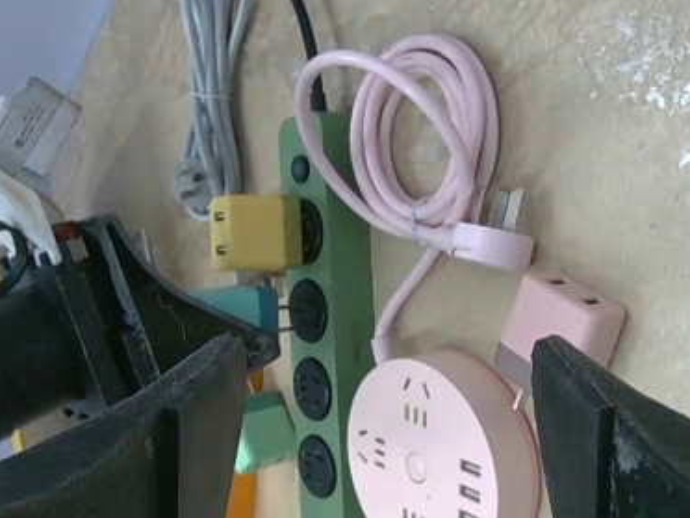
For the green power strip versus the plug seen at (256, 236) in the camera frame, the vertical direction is down.
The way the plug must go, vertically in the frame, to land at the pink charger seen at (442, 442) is down.
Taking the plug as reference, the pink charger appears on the right side in the photo.
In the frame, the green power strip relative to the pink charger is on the left.
